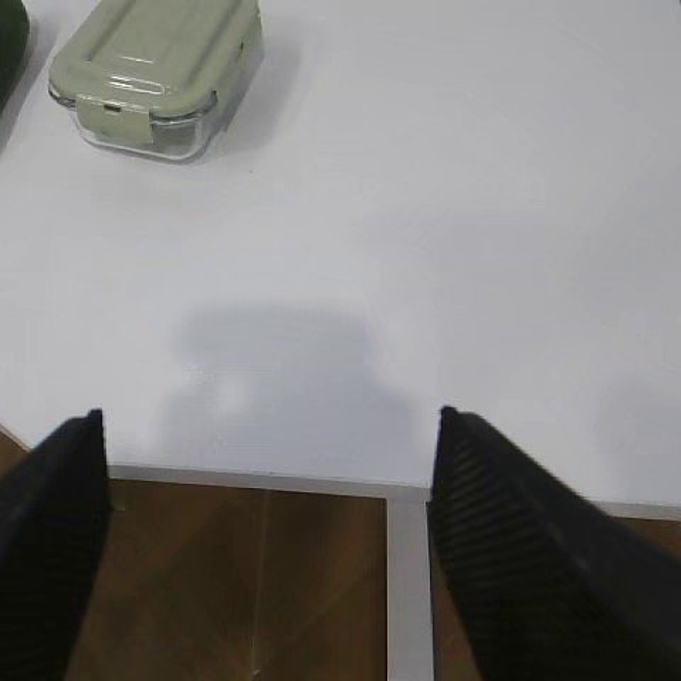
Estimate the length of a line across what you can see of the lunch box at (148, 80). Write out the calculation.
True span: about 13.6 cm
Edge pixels: (48, 80), (251, 80)
Apparent span = 251 - 48 = 203 px
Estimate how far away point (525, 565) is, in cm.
8.5
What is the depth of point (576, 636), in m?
0.072
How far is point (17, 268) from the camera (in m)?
0.394
